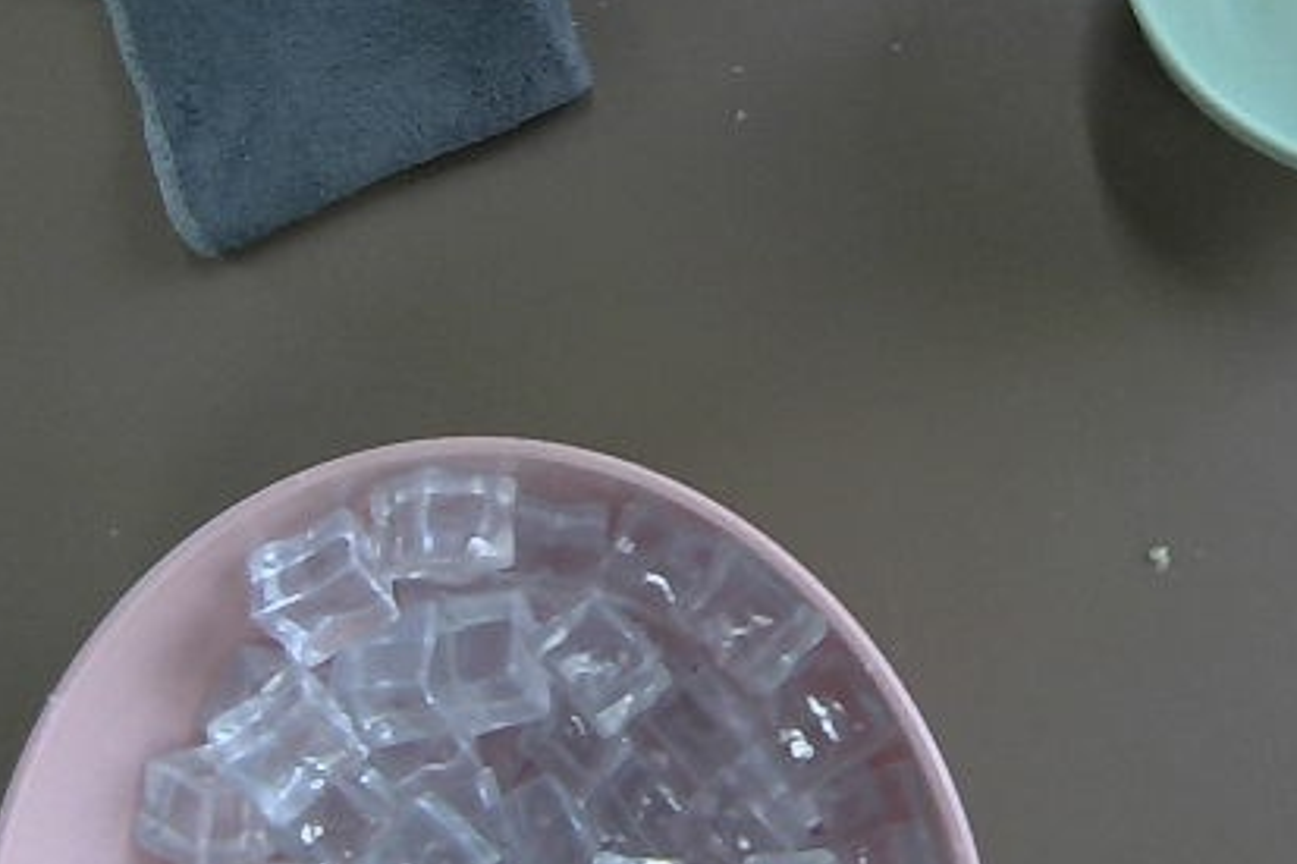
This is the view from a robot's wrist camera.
In normalised coordinates running from -1 at the left edge to +1 at the right edge, is the ice located at (321, 598)'s horizontal coordinate negative or positive?
negative
Is a right pan the correct fix for the ice located at (321, 598) being off-centre?
no
